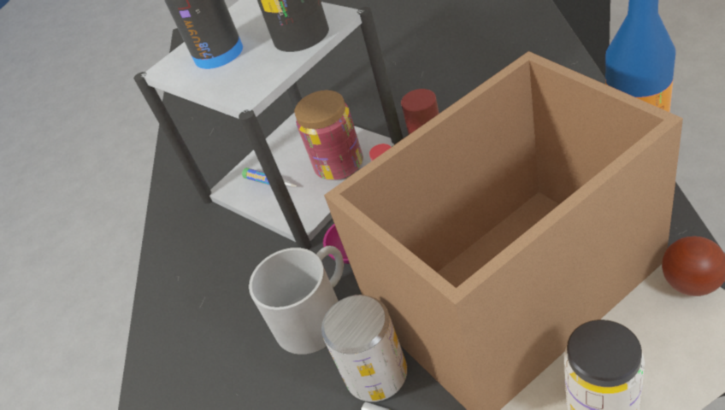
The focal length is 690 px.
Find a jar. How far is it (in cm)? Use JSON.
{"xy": [604, 367], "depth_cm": 62.9}
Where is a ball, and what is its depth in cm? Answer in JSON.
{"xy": [694, 266], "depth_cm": 73.7}
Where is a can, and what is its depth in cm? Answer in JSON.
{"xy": [365, 348], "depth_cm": 70.5}
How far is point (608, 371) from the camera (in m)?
0.625
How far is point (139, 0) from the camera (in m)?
3.627
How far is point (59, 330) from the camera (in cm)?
210.6
